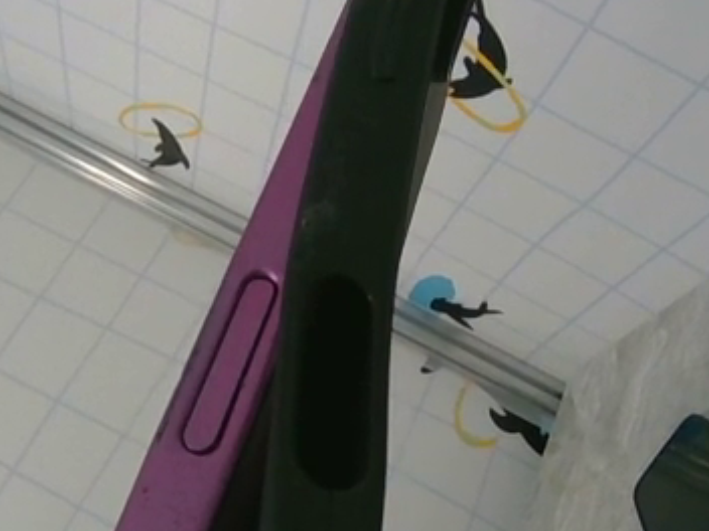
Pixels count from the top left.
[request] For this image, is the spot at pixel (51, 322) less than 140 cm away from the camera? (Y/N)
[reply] Y
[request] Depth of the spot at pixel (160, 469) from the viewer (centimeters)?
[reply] Around 6.9 cm
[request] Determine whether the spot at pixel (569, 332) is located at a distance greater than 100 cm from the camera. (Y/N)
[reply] N
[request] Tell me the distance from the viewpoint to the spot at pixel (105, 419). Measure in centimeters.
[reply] Around 74.8 cm
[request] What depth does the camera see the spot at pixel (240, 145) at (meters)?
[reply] Around 0.760 m
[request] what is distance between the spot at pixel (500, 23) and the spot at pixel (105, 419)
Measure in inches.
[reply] Around 19.9 in
